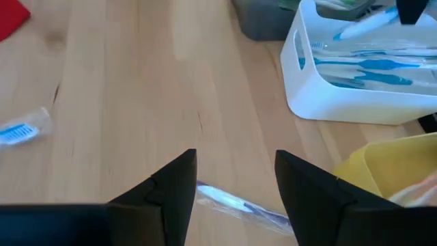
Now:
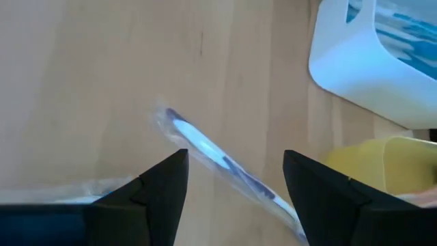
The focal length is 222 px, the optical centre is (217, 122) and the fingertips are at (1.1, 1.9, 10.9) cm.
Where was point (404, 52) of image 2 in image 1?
[357, 71]
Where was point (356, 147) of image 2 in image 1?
[348, 161]
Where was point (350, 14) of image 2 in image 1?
[301, 62]
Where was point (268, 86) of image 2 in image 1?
[261, 132]
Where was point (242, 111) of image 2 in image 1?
[247, 160]
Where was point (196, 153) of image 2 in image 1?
[222, 207]
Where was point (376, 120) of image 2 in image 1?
[363, 128]
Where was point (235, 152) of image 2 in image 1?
[252, 195]
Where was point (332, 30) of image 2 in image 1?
[294, 77]
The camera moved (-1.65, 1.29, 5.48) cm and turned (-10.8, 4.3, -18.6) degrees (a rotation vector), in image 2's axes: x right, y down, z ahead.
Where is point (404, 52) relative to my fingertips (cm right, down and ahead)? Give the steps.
In image 1: (357, 71)
Lens distortion: small
Without the rotation = (357, 71) rotated by (10.8, -4.3, 18.6) degrees = (356, 75)
Disparity in x = 356 - 404 = -48 px
Pixels from centre = 356 - 217 = 139 px
Depth = (focal length * move right - pixels from centre * move ahead) / disparity = (222 * (-1.65) - 139 * 5.48) / (-48) = (-366.3 - 761.72) / (-48) = -1128.02 / (-48) = 23.5 cm
Right of the camera ≈ 20.0 cm
Down from the camera ≈ -7.4 cm
From the fingertips = (right, down, depth) - fingertips = (20.0, -7.4, 23.5) - (1.1, 1.9, 10.9) = (18.9, -9.3, 12.6) cm
Between the fingers? no
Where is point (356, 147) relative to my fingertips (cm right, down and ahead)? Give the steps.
In image 1: (348, 161)
Lens distortion: small
Without the rotation = (348, 161) rotated by (10.8, -4.3, 18.6) degrees = (312, 153)
Disparity in x = 312 - 356 = -44 px
Pixels from centre = 312 - 217 = 95 px
Depth = (focal length * move right - pixels from centre * move ahead) / disparity = (222 * (-1.65) - 95 * 5.48) / (-44) = (-366.3 - 520.6) / (-44) = -886.9 / (-44) = 20.2 cm
Right of the camera ≈ 12.8 cm
Down from the camera ≈ 2.3 cm
From the fingertips = (right, down, depth) - fingertips = (12.8, 2.3, 20.2) - (1.1, 1.9, 10.9) = (11.7, 0.4, 9.3) cm
Between the fingers? no
